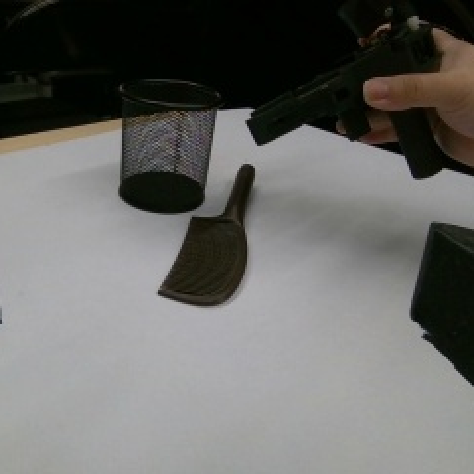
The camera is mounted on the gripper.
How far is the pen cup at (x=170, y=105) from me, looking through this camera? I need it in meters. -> 0.332 meters
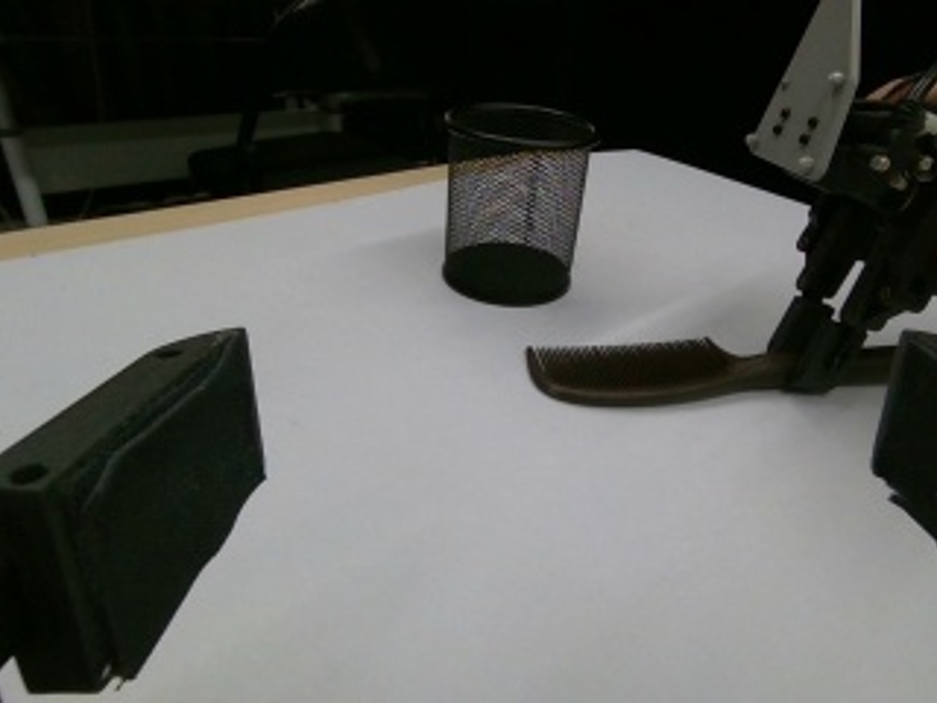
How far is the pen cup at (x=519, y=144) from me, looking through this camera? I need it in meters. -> 0.328 meters
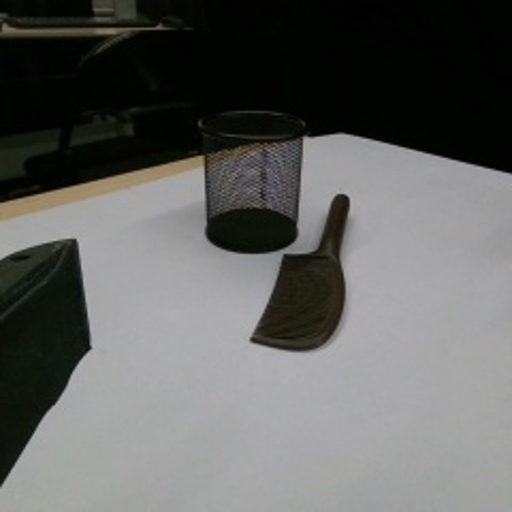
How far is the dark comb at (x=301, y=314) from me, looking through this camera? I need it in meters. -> 0.307 meters
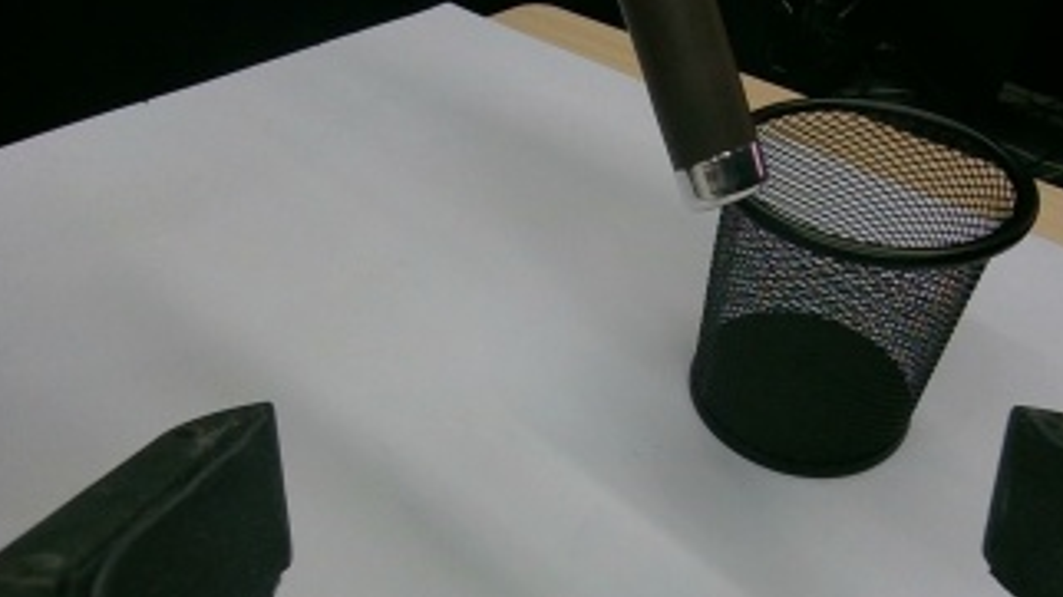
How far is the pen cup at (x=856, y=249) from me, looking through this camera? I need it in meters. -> 0.180 meters
